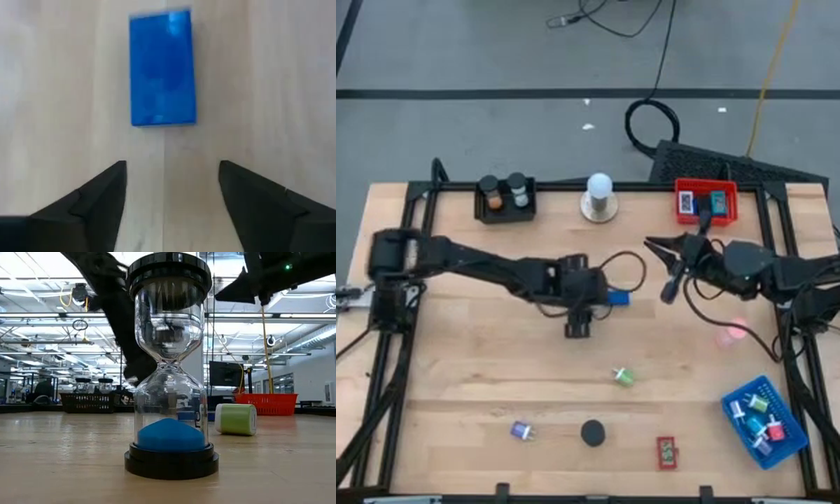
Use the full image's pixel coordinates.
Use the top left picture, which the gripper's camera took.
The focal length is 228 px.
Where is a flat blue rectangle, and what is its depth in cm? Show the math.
Position in the image: (162, 68)
Opposite edges: (130, 69), (193, 66)
Size in pixels = √((193 − 130)² + (69 − 66)²) = 63 px
Actual size ≈ 3.2 cm
Depth = focal length × actual size ÷ size in pixels = 228 × 3.2 ÷ 63 = 11.6 cm
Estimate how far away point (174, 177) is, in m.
0.124
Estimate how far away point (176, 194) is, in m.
0.123
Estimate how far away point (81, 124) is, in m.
0.143
